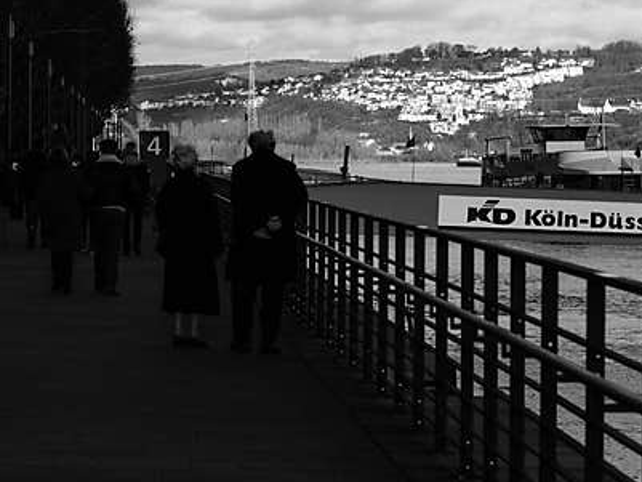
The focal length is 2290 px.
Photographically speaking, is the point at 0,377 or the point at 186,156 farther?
the point at 186,156

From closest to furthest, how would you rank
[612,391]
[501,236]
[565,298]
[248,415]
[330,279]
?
[612,391], [248,415], [330,279], [565,298], [501,236]

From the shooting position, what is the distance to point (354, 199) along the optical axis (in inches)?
2193

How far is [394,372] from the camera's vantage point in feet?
46.5

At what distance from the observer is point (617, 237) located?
51847mm

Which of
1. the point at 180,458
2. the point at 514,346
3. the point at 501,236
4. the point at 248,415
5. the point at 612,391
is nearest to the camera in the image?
the point at 612,391

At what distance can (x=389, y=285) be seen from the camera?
14.1 m

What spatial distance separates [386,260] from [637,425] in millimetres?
6813

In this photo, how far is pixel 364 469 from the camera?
10940 mm

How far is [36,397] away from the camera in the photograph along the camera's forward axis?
14.0m

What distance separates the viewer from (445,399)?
11798 millimetres

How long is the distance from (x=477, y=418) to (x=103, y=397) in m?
2.29

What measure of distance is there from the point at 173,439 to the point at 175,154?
7409 mm

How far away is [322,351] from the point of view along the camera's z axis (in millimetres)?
18145

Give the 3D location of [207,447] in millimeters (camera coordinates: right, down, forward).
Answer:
(-576, 1046, 11616)

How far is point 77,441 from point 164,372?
13.3 ft

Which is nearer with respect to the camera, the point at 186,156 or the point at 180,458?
the point at 180,458

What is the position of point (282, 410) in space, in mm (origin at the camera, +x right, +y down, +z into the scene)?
(-228, 1001, 13550)

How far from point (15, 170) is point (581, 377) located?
42.0 metres

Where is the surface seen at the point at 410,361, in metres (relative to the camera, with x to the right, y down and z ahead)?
(0.54, 0.73, 13.90)

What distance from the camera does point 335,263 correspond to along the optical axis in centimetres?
1939

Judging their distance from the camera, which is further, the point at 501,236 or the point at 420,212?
the point at 501,236

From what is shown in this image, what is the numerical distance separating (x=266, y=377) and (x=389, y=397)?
142 centimetres
